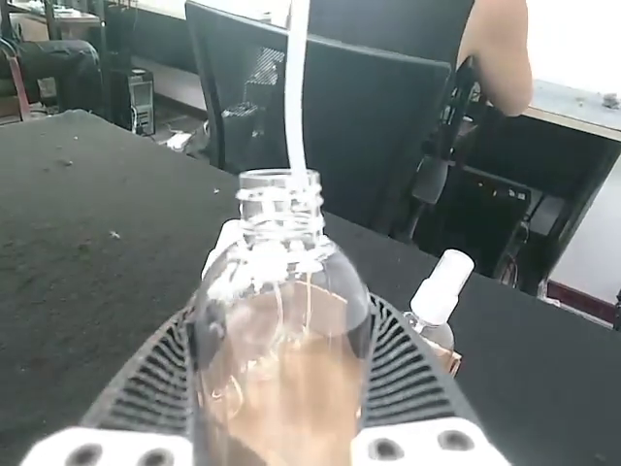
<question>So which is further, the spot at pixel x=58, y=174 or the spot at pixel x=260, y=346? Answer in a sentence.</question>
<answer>It would be the spot at pixel x=58, y=174.</answer>
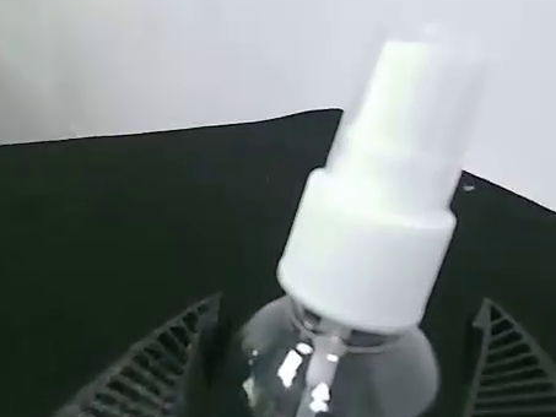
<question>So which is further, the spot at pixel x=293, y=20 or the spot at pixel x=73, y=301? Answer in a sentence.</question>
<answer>It would be the spot at pixel x=293, y=20.</answer>
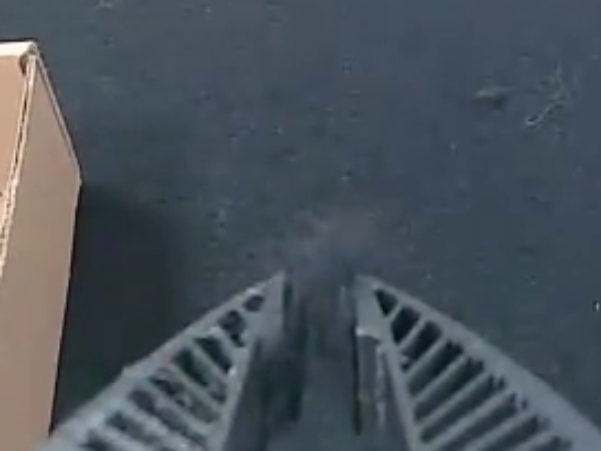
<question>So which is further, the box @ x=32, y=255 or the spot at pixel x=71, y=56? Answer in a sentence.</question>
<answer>It would be the spot at pixel x=71, y=56.</answer>
